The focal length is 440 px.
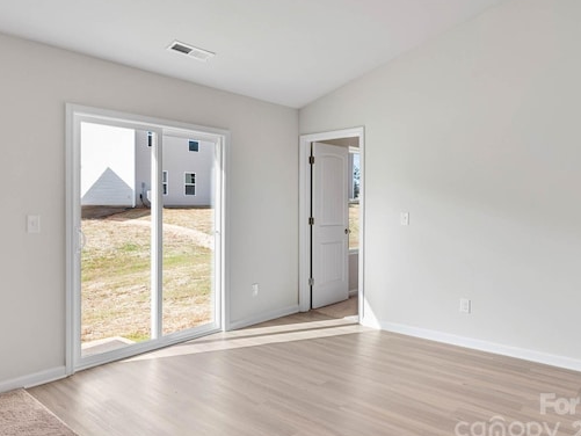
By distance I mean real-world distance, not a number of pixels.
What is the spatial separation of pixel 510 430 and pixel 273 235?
10.1ft

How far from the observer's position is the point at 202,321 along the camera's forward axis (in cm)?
444

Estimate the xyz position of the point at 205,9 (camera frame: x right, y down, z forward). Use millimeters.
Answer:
(-603, -1481, 3079)

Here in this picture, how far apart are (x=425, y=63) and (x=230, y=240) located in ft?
8.61

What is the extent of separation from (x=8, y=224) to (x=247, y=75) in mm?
2416

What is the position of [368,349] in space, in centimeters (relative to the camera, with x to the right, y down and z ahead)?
(71, 120, 398)

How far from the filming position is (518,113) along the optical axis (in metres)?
3.71

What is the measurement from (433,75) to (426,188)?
1.08 meters

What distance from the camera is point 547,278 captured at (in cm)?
361

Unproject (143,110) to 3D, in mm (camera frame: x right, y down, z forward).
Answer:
(-1276, -929, 3754)

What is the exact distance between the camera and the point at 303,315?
5172 millimetres

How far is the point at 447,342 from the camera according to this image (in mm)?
4146

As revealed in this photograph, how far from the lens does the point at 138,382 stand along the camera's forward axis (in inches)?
127

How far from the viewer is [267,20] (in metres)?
3.37

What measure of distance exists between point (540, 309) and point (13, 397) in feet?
13.3

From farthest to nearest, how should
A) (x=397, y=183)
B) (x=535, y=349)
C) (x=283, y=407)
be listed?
(x=397, y=183), (x=535, y=349), (x=283, y=407)

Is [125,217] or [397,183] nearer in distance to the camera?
[125,217]

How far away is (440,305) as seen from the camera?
13.8ft

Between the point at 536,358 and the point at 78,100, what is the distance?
4253mm

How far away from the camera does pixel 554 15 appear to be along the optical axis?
352 cm

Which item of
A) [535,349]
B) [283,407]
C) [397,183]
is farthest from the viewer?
[397,183]

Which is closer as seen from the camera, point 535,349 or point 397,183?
point 535,349
